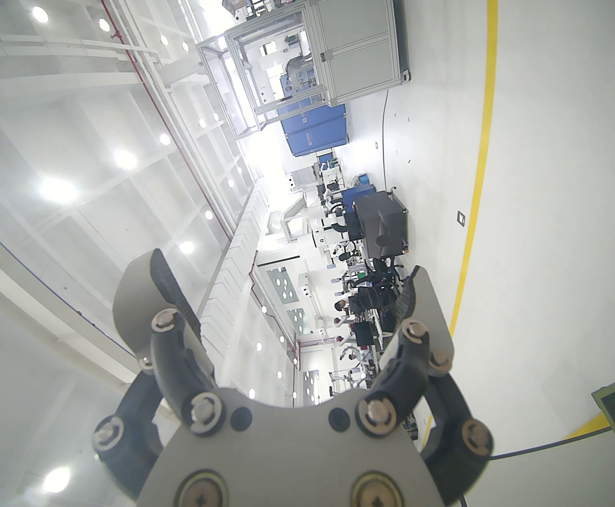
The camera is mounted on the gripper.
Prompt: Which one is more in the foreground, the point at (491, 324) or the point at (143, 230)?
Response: The point at (491, 324).

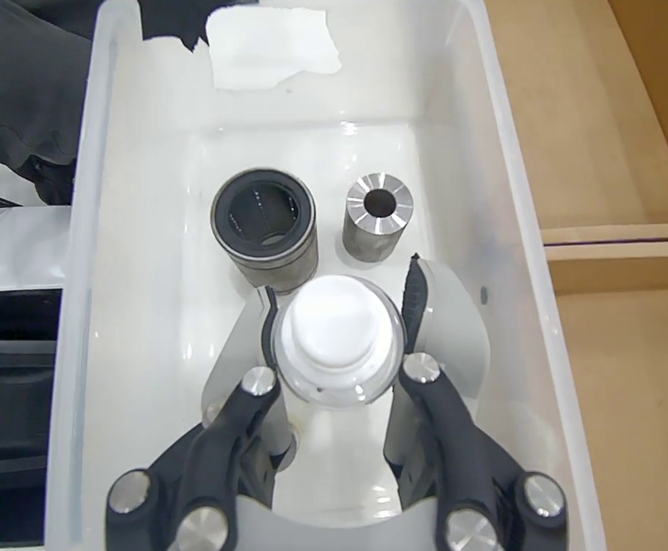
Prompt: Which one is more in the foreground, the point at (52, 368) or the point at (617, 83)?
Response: The point at (617, 83).

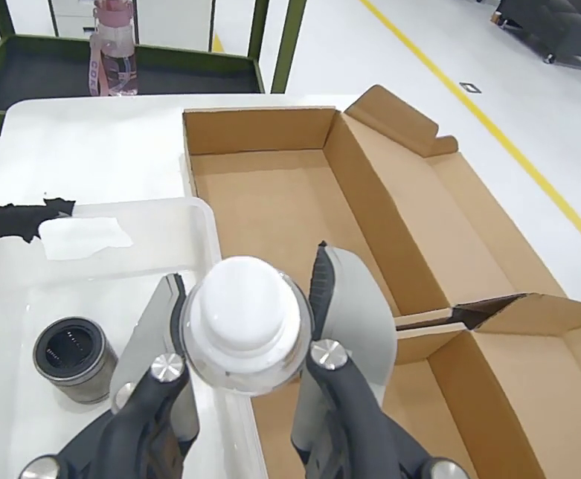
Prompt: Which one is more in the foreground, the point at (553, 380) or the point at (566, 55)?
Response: The point at (553, 380).

